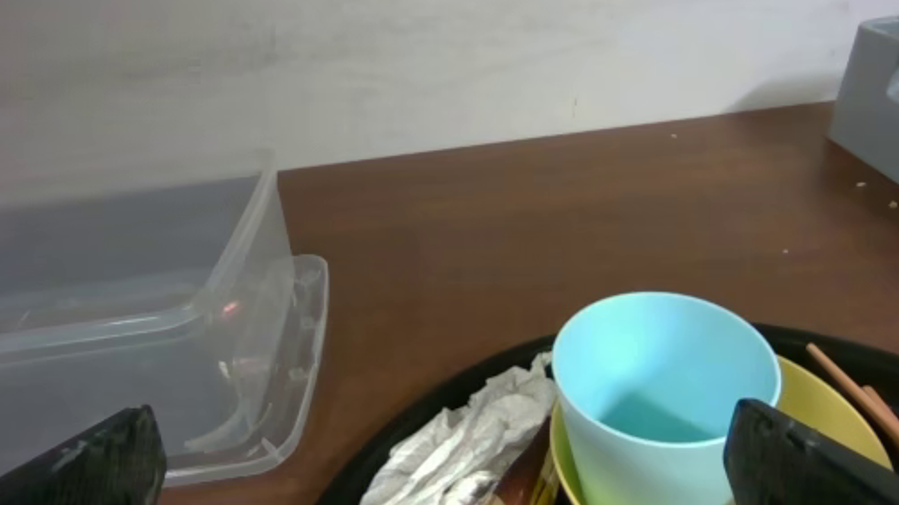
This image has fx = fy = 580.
**Am I, at my fingertips, closer than 4.2in to the yellow bowl at (812, 403)?**
No.

**Is the light-blue cup at (665, 359) less than 20in from where the fingers end?**
Yes.

